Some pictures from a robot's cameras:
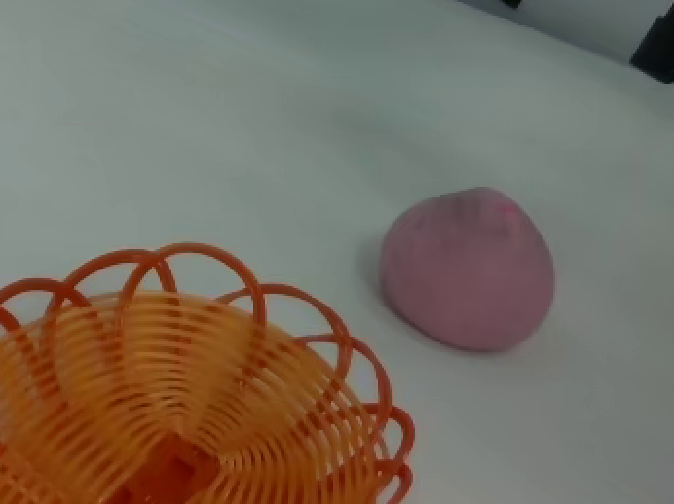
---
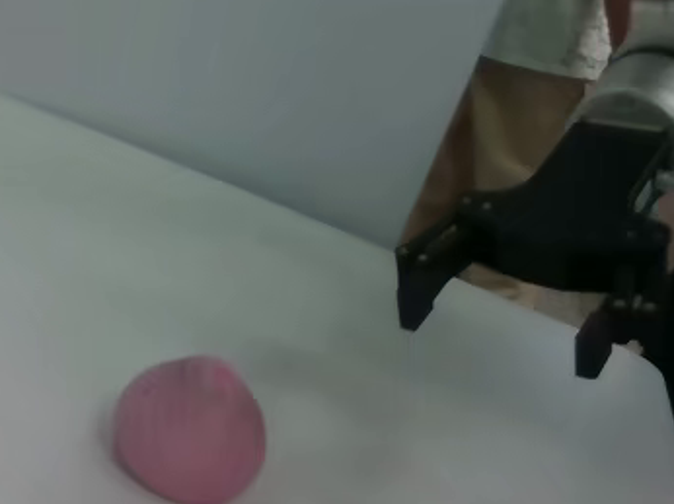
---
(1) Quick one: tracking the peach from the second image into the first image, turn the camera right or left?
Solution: right
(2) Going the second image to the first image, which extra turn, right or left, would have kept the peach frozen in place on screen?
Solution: right
